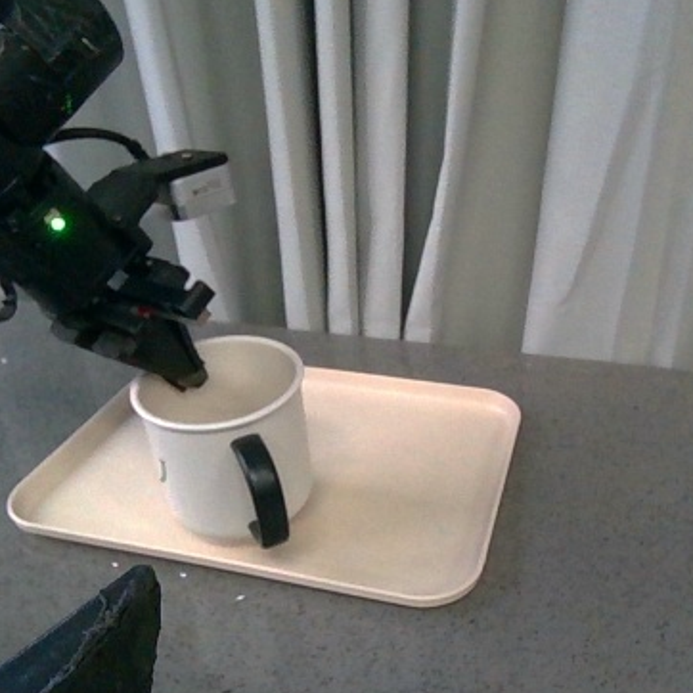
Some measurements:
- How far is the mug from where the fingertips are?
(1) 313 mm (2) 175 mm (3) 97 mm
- (1)
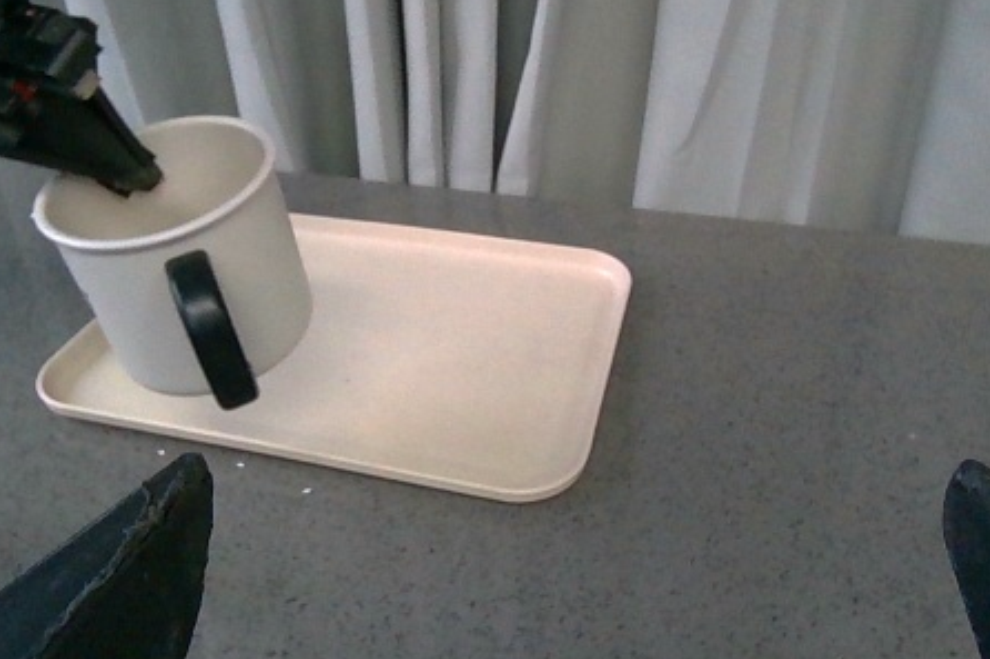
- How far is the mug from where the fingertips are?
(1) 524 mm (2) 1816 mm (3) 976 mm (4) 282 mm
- (4)
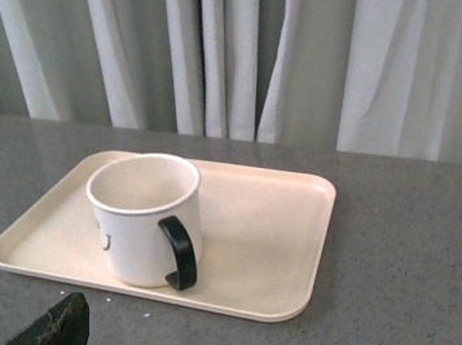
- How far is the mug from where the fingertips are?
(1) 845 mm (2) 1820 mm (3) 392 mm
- (3)
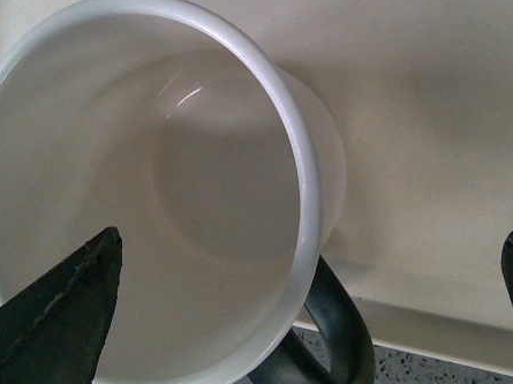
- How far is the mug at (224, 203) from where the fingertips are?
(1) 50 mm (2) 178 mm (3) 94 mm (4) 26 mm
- (3)
